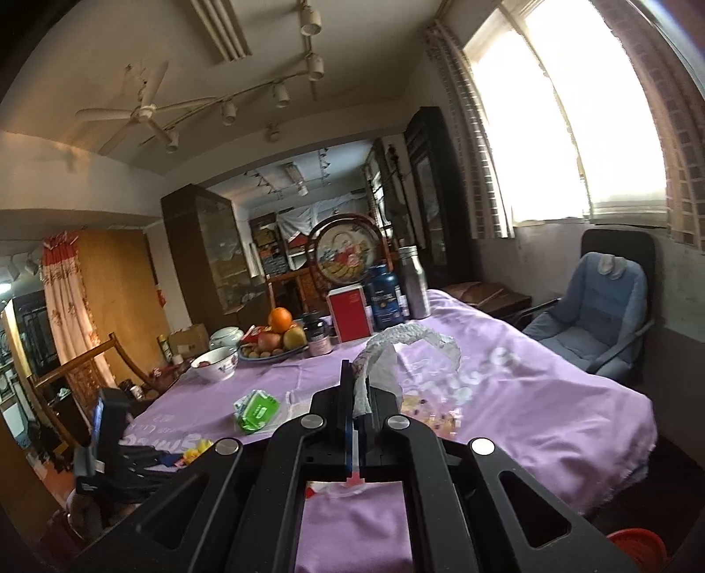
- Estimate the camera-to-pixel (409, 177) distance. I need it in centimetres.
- 238.2 centimetres.
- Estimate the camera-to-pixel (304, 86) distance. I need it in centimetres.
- 167.8 centimetres.
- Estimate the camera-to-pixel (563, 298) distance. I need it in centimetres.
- 90.9 centimetres.
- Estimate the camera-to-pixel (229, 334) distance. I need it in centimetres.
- 88.1 centimetres.
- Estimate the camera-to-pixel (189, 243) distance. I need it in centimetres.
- 230.8 centimetres.
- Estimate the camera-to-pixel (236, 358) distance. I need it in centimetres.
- 72.1 centimetres.
